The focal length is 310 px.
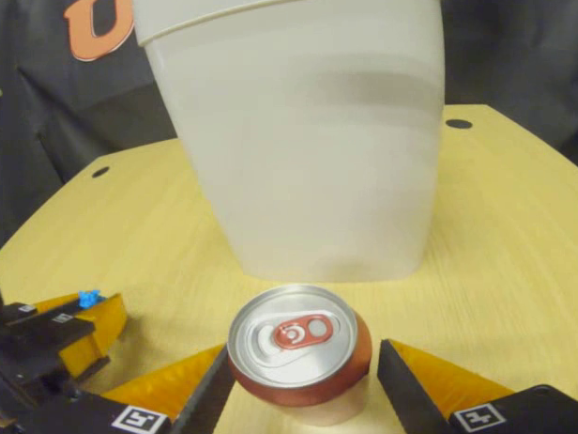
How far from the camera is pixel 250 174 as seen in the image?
21.3 centimetres

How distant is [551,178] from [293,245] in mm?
405

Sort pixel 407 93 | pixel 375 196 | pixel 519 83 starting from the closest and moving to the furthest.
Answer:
pixel 407 93, pixel 375 196, pixel 519 83

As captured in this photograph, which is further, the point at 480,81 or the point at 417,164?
the point at 480,81

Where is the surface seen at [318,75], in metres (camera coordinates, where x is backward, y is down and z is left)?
(-0.156, -0.093, -0.016)

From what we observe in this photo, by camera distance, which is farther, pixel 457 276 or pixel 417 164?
pixel 457 276

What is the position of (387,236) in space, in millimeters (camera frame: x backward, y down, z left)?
(-235, 18, -80)

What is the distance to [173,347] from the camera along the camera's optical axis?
24.1 centimetres

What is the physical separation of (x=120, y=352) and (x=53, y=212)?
1.776ft

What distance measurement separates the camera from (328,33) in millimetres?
136

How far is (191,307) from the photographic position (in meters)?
0.277

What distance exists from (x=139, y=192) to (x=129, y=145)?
0.429 meters

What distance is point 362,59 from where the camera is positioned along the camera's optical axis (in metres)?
0.145

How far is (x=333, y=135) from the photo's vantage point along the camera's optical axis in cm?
18.4

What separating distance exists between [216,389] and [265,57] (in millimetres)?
198

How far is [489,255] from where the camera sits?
0.823 feet

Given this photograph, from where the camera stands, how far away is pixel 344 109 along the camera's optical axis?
0.169 meters

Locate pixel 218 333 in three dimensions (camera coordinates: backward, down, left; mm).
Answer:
(-248, 119, 65)

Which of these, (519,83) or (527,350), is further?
(519,83)

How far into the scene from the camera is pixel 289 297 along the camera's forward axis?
13.5cm

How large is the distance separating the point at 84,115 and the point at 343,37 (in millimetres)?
967

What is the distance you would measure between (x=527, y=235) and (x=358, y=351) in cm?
27.8

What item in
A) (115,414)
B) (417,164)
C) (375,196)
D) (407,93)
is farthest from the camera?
(375,196)
